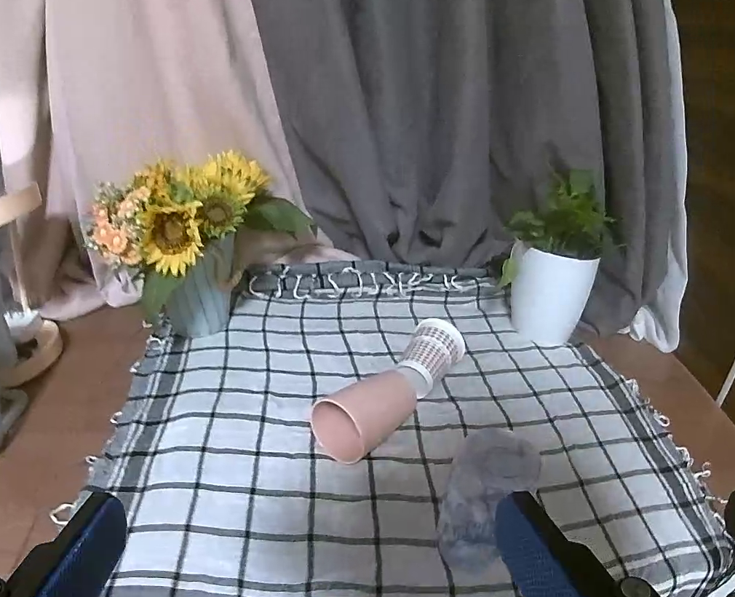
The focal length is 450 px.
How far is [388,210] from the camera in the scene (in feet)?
2.506

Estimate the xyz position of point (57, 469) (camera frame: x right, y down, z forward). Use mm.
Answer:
(-359, 188, 399)

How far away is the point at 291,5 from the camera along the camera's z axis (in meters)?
0.585

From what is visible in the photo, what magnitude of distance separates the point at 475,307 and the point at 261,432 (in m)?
0.452

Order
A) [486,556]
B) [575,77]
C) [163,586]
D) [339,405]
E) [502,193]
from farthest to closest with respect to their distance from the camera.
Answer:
[502,193] > [575,77] > [339,405] > [486,556] > [163,586]

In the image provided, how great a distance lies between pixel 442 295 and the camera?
0.802 m

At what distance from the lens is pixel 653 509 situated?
38.0 cm

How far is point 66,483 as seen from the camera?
38.2 centimetres

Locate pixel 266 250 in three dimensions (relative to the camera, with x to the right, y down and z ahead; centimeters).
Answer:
(-17.7, -8.7, 78.2)

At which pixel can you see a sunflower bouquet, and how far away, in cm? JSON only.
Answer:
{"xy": [177, 224], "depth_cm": 51.6}

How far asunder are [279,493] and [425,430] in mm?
184

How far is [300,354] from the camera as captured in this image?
62.8cm

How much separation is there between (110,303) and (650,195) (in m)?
0.987

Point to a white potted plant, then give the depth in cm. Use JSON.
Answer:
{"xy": [556, 290], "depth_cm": 63.2}

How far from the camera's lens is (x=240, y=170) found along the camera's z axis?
0.622 metres

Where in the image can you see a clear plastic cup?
[483,493]

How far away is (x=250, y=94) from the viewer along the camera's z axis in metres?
0.656

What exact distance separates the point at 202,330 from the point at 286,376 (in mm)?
180

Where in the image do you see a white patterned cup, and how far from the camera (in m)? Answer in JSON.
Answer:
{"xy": [432, 348], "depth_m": 0.550}

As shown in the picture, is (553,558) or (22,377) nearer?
(553,558)

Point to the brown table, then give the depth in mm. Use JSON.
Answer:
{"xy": [39, 472], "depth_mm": 391}

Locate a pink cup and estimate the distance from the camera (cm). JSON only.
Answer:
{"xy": [363, 413], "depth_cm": 42.9}

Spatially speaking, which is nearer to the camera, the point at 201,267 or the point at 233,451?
the point at 233,451
